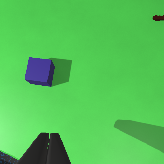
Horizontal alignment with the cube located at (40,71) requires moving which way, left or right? Left.
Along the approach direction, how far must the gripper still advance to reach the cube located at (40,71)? 70 mm.
